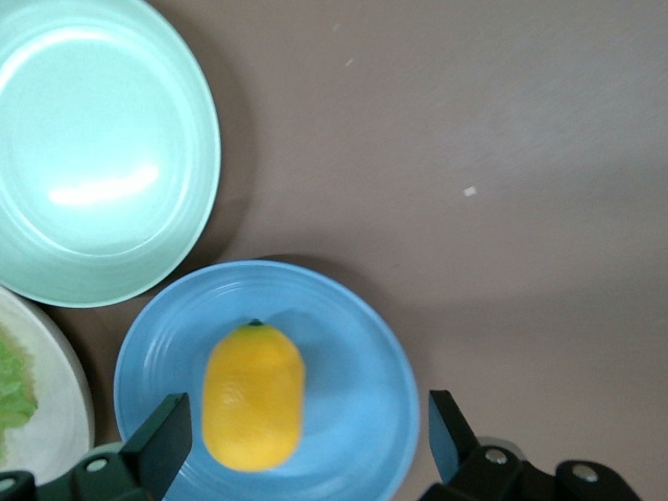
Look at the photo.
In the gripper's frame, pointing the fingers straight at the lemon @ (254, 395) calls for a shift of 1.3 inches left and 1.0 inches down.
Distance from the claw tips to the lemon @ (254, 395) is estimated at 2.7 inches.
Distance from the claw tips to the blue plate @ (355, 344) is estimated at 3.9 inches.
